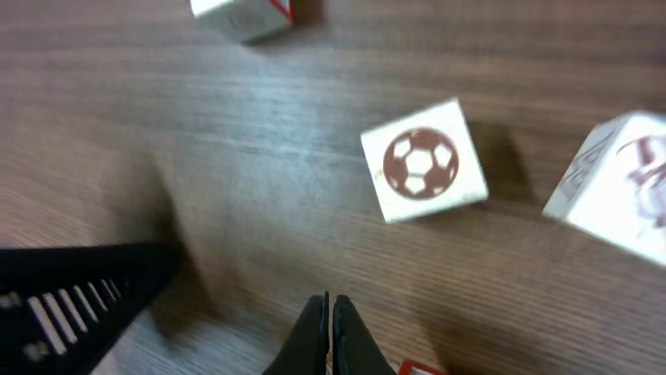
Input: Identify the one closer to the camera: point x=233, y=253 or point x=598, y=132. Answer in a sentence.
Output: Pretty sure it's point x=598, y=132.
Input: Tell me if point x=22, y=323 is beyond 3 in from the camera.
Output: Yes
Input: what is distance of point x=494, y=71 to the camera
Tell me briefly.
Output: About 4.6 in.
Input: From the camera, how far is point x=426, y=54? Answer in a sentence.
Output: It's roughly 5.0 in from the lens.
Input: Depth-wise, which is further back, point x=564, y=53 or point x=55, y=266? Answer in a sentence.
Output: Point x=55, y=266 sits farther back.
